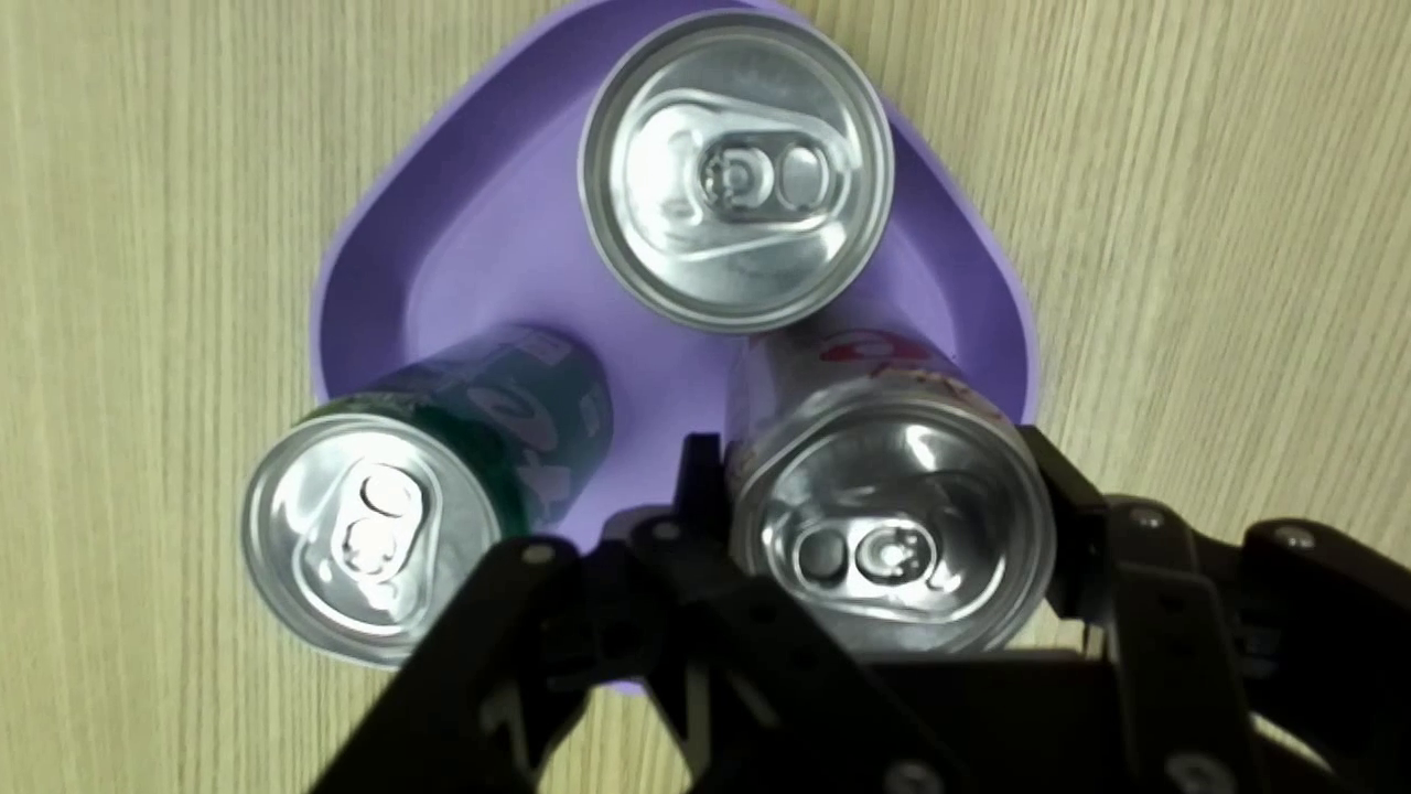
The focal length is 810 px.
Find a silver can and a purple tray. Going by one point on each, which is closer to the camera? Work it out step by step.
Silver can: pixel (736, 167), depth ≈ 14.2 cm
Purple tray: pixel (463, 255), depth ≈ 25.4 cm
Comparison: 14.2 < 25.4
Closer to the camera: silver can
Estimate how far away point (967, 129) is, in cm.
23.9
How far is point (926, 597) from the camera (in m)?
0.13
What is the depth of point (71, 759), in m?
0.31
